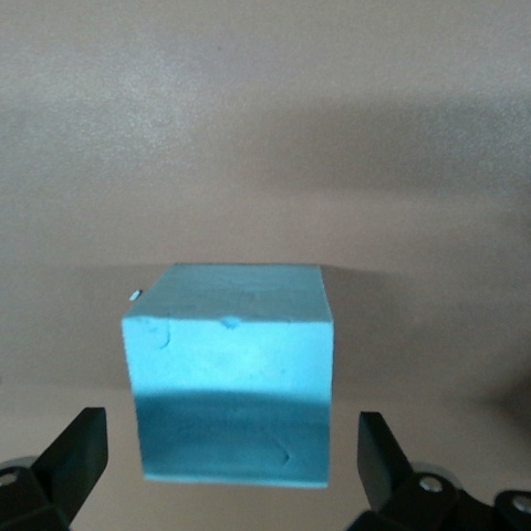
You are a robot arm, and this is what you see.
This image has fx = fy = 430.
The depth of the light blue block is 5 in.
